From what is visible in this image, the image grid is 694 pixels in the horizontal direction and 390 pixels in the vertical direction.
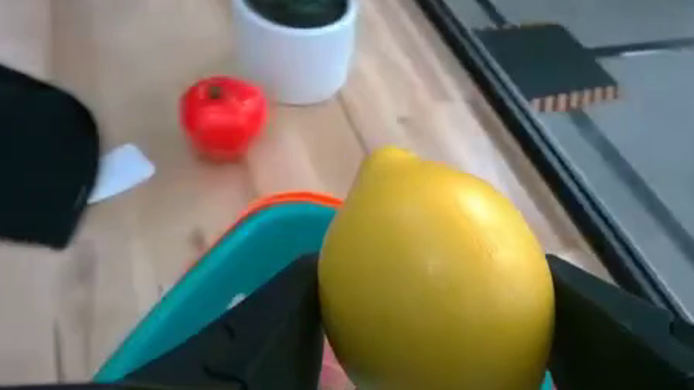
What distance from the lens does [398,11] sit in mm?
539

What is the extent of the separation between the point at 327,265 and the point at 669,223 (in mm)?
1816

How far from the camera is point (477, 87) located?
1.567 ft

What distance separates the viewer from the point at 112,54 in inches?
17.10

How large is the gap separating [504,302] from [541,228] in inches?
13.03

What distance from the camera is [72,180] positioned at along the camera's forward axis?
34.2 cm

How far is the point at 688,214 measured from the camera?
1599mm

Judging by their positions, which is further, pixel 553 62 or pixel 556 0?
pixel 556 0

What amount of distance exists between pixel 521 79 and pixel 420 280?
186.7cm

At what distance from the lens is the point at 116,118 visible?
393mm

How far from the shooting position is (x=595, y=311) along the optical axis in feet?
0.25

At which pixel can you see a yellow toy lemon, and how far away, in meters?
(434, 299), 0.079 meters

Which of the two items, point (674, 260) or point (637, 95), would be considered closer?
point (674, 260)

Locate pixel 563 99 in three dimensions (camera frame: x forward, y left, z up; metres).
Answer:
(1.772, -0.788, 0.348)

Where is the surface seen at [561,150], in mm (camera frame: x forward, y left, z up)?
(415, -183, 38)

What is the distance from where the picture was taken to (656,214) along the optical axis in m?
1.58
